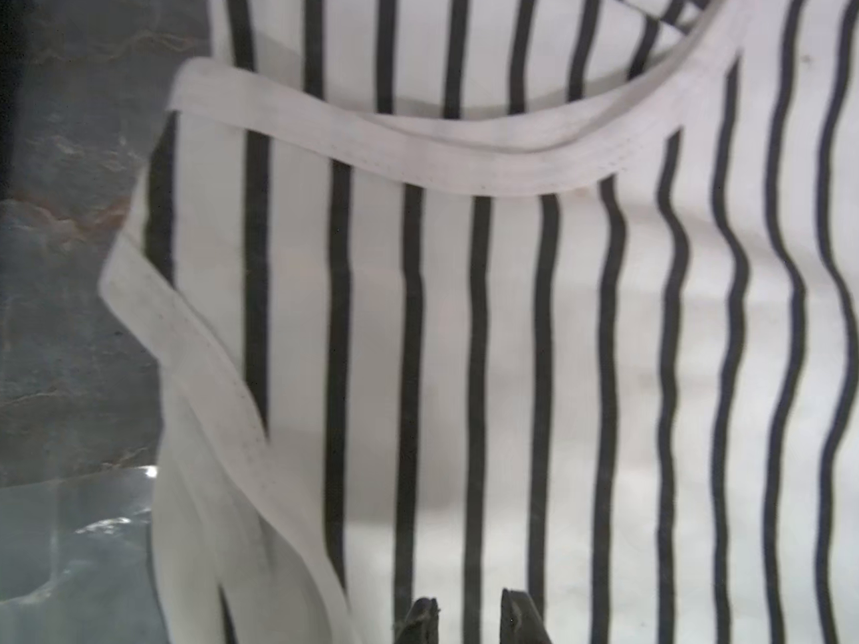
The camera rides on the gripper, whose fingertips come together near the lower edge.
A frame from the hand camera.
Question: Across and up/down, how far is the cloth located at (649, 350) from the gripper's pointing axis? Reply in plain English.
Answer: It's 0.053m right and 0.036m up in the gripper's frame.

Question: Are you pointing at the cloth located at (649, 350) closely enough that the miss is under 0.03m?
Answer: No.

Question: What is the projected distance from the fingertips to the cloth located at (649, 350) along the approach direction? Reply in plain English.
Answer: About 0.059m along the axis.

